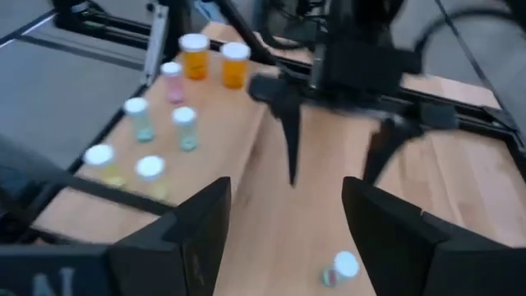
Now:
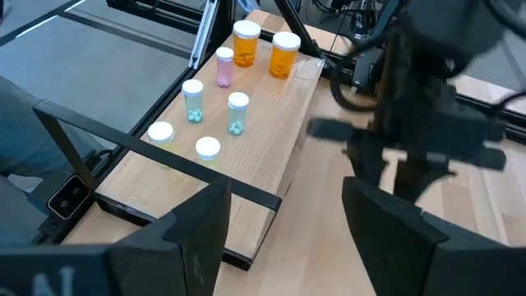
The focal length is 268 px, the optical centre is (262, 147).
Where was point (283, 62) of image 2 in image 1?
[236, 73]
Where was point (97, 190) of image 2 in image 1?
[35, 222]
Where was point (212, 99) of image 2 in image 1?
[164, 115]
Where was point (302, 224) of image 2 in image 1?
[262, 236]
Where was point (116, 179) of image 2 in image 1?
[57, 210]
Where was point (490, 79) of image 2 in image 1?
[450, 73]
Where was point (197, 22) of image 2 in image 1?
[149, 38]
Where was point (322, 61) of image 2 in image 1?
[276, 68]
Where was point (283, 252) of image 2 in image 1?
[244, 267]
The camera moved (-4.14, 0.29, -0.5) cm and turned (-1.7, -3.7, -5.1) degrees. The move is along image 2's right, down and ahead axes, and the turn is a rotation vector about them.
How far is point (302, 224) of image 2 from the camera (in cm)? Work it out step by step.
Same point in image 1: (262, 236)
Lens distortion: small
Without the rotation = (262, 236) rotated by (1.7, 3.7, 5.1) degrees = (272, 228)
Parallax in x = 272 - 302 = -30 px
Pixels from centre = 272 - 262 = 10 px
Depth = (focal length * move right - pixels from centre * move ahead) / parallax = (268 * (-4.14) - 10 * (-0.5)) / (-30) = (-1109.52 - (-5)) / (-30) = -1104.52 / (-30) = 36.8 cm
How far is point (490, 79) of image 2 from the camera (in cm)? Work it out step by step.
Same point in image 1: (450, 73)
Lens distortion: small
Without the rotation = (450, 73) rotated by (1.7, 3.7, 5.1) degrees = (485, 79)
Parallax in x = 485 - 490 = -5 px, too small to triangulate
Depth: about 223.6 cm
